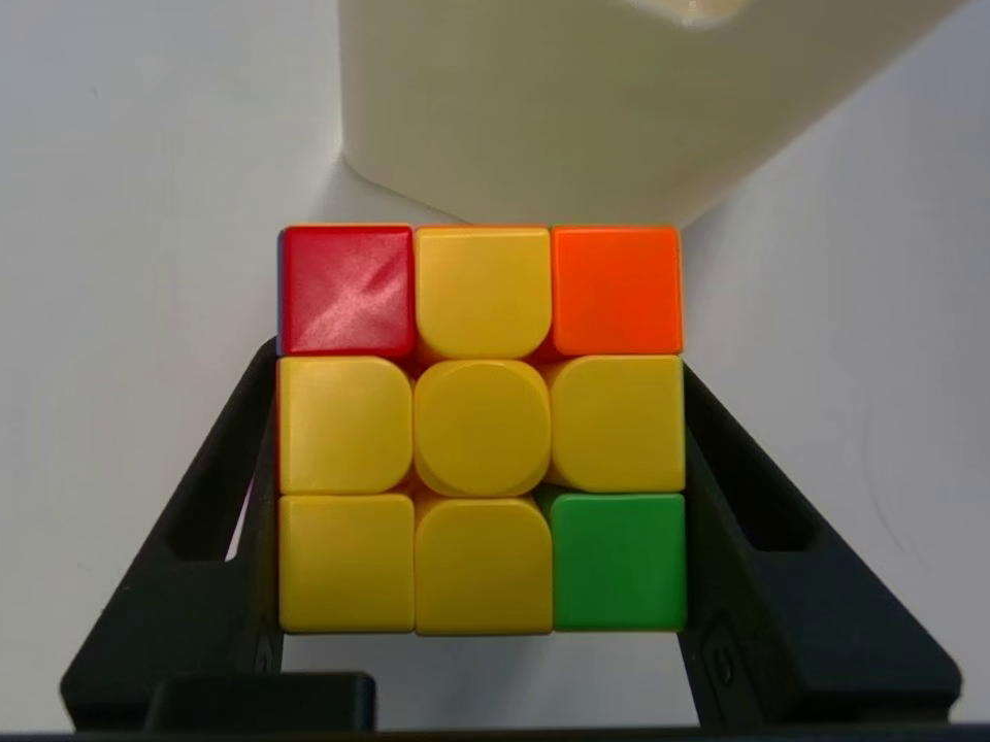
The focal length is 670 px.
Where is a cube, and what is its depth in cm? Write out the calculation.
Position in the image: (345, 534)
Opposite edges: (346, 497), (346, 631)
Apparent size = 631 − 497 = 134 px
Physical size ≈ 1.9 cm
Distance = focal length × physical size ÷ apparent size = 670 × 1.9 ÷ 134 = 9.5 cm
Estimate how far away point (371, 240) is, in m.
0.099
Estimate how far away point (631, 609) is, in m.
0.095
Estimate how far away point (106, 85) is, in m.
0.192
